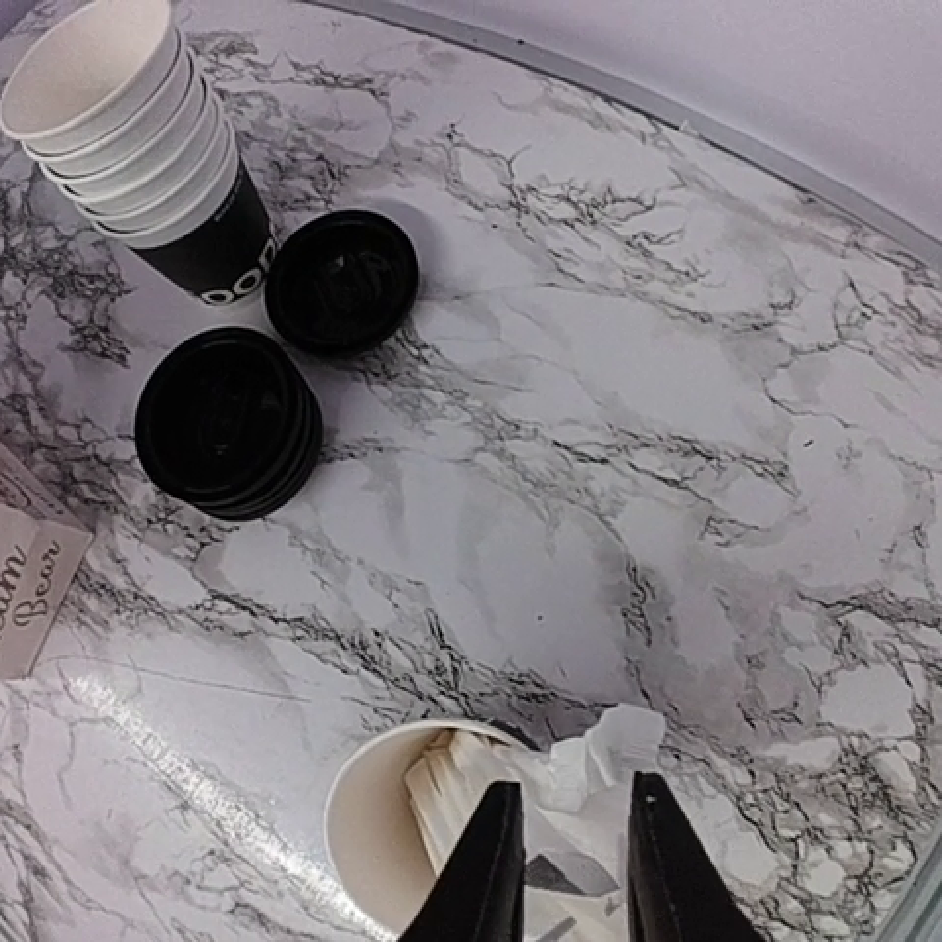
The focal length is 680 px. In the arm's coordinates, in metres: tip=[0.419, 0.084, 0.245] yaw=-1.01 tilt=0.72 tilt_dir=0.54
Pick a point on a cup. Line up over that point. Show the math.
Cup: pixel (95, 69)
Where the gripper would land: (565, 699)
Offset right in the picture ~ -0.212 m
Offset up in the picture ~ 0.259 m
Picture right, in the arm's axes = (cos(yaw), sin(yaw)) = (cos(-1.01), sin(-1.01)) = (0.532, -0.847)
Picture up, in the arm's axes = (-sin(yaw), cos(yaw)) = (0.847, 0.532)
Move = offset right * picture right + offset up * picture up = -0.212 * (0.532, -0.847) + 0.259 * (0.847, 0.532) = (0.107, 0.317) m
Goal = tip + move = (0.419, 0.084) + (0.107, 0.317) = (0.526, 0.401) m
Length of the move = sqrt(0.107**2 + 0.317**2) = 0.335 m
Lined up to begin with (within 0.02 m)? 0.335 >= 0.02, so no
